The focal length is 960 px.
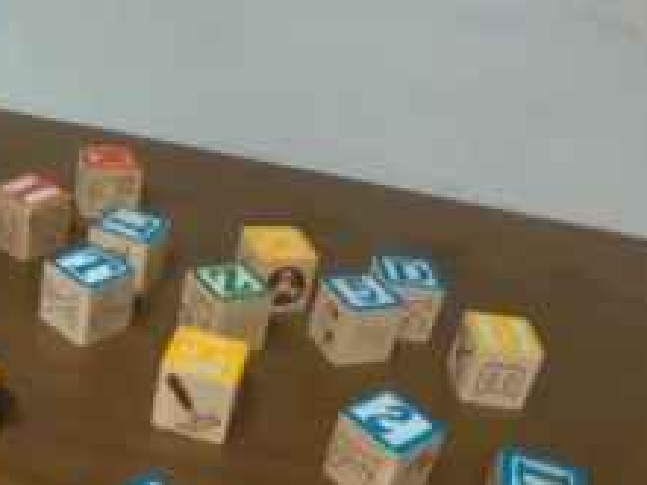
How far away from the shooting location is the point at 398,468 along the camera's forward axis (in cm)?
35.3

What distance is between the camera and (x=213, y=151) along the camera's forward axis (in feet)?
2.06

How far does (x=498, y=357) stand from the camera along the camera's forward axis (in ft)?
1.42

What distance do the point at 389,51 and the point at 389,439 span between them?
0.31 meters

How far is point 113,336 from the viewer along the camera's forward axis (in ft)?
1.38

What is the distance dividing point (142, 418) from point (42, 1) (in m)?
0.32

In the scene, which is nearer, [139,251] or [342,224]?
[139,251]

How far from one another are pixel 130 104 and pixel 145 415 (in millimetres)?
289

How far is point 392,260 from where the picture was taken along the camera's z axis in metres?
0.48

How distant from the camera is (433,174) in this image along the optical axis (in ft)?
2.09

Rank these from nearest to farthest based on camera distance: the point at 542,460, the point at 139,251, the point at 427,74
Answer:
1. the point at 542,460
2. the point at 139,251
3. the point at 427,74

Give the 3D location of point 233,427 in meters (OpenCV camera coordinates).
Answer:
(-0.037, 0.076, 0.386)

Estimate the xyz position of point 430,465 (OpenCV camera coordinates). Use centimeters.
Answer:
(4.0, 8.7, 37.4)

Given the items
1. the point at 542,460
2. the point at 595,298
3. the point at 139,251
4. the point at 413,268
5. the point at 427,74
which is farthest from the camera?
the point at 427,74

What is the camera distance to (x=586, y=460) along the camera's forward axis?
16.82 inches

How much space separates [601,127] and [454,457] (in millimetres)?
295

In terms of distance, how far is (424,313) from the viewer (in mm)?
468

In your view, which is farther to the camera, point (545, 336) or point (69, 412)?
point (545, 336)

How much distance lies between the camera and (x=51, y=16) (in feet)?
1.93

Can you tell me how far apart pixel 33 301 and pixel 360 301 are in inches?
5.91

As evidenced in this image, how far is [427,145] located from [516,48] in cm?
7.8

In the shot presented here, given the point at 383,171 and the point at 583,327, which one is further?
the point at 383,171

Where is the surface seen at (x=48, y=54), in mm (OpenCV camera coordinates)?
(-177, -121, 599)
